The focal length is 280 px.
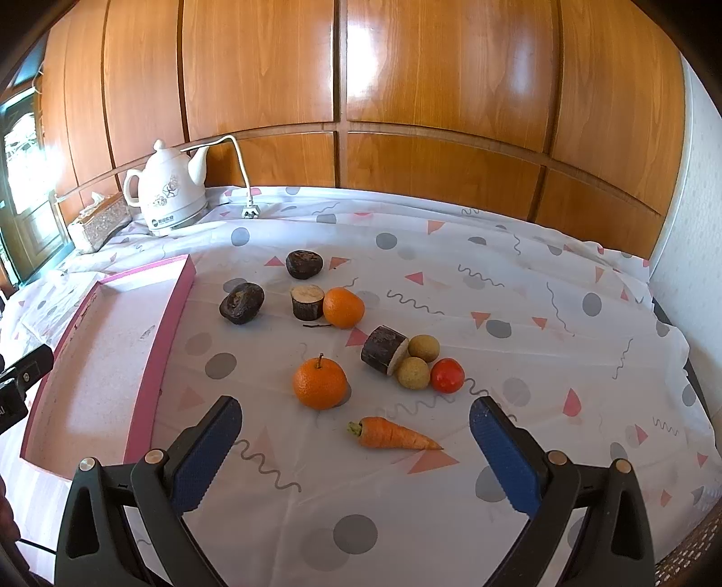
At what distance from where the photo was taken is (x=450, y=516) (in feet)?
0.45

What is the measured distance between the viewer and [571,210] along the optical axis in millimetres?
394

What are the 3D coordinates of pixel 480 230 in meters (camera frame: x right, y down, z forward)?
(0.187, -0.125, 0.370)

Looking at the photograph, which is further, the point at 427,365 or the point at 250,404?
the point at 427,365

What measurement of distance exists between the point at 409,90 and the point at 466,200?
22.8 cm

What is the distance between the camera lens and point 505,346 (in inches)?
9.90

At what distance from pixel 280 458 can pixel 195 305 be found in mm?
208

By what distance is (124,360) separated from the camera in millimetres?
216

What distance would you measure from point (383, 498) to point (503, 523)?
0.291 feet

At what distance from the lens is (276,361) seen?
0.23 metres

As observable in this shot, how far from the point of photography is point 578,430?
6.83 inches

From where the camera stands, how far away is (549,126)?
12.27 inches

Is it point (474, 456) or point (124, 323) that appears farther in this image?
point (124, 323)

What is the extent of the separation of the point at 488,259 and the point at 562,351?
166 mm

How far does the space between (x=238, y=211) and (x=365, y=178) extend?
0.26 meters

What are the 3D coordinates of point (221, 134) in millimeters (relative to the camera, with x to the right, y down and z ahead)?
(-288, -389, 455)

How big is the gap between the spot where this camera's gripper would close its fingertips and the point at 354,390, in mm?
89

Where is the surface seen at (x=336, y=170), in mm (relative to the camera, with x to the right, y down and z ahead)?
(-35, -278, 481)

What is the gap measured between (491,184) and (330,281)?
1.164 feet

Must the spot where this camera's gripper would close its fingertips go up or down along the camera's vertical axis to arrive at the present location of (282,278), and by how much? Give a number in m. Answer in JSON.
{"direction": "up", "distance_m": 0.080}

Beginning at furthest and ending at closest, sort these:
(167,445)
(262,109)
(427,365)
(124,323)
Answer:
(262,109), (124,323), (427,365), (167,445)

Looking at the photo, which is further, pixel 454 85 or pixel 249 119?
pixel 249 119

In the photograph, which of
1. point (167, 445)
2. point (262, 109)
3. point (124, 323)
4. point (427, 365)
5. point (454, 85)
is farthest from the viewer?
point (262, 109)

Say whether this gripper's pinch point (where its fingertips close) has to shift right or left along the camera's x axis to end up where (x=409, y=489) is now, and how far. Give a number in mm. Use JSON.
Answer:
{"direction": "right", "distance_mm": 34}

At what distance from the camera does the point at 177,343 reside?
0.786 feet

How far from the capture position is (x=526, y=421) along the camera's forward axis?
18.9 cm

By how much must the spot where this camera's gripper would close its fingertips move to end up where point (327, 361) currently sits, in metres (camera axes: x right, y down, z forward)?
(-0.021, -0.003, 0.068)
